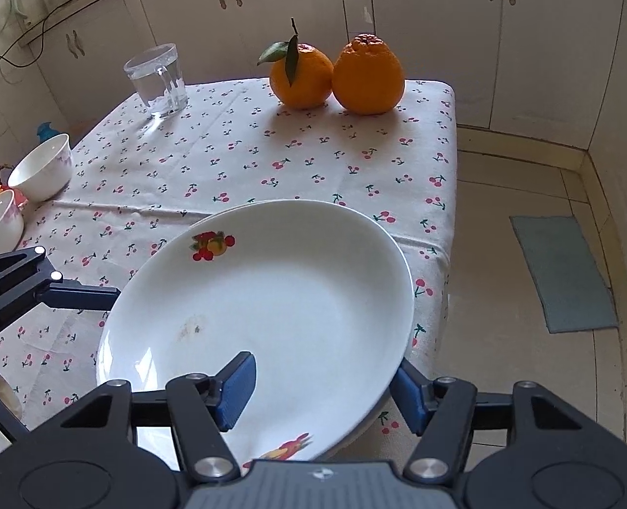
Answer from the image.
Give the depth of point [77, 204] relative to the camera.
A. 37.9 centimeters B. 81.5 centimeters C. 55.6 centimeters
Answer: A.
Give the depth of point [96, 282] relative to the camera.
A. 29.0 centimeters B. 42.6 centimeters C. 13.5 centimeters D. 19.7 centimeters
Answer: A.
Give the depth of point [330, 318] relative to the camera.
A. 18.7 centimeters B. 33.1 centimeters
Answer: A.
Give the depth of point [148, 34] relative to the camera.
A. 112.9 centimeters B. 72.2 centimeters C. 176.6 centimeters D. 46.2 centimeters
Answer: A.
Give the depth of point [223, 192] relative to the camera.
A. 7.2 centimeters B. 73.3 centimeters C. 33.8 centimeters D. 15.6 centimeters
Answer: C.
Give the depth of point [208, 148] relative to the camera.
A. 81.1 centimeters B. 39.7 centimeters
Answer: B.
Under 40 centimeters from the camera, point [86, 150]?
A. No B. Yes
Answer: A.
